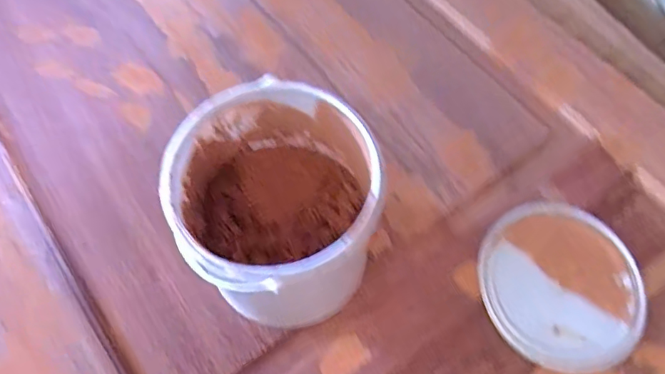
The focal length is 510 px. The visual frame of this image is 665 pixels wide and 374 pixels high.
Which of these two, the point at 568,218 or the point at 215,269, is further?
the point at 568,218

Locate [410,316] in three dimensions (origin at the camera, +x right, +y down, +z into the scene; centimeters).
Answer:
(8.4, 13.8, 54.4)

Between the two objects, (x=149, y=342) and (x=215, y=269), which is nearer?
(x=215, y=269)

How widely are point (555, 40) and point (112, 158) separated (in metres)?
0.635

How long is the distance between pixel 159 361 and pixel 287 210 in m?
0.212

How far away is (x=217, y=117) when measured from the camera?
0.460m

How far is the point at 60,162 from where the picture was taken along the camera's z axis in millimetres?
654

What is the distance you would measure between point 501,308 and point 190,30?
0.592m

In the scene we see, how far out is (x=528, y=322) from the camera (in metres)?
0.541

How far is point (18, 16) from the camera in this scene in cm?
73.9

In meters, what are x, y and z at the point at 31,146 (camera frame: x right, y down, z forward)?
(-0.391, -0.052, 0.661)

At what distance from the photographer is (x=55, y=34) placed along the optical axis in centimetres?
73.3

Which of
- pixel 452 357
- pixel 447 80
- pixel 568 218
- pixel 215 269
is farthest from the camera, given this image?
pixel 447 80

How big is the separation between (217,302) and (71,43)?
45.6 centimetres

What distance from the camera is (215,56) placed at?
2.550 ft

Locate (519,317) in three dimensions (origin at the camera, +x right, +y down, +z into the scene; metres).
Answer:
(0.199, 0.140, 0.542)

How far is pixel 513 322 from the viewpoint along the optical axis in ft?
1.774

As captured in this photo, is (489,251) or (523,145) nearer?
(489,251)

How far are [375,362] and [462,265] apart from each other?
0.464 feet

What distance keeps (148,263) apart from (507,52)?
56.7 cm

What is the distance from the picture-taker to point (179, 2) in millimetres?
783

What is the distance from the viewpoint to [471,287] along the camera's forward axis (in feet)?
1.817

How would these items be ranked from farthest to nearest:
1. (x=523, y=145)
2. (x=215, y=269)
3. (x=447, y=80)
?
(x=447, y=80)
(x=523, y=145)
(x=215, y=269)
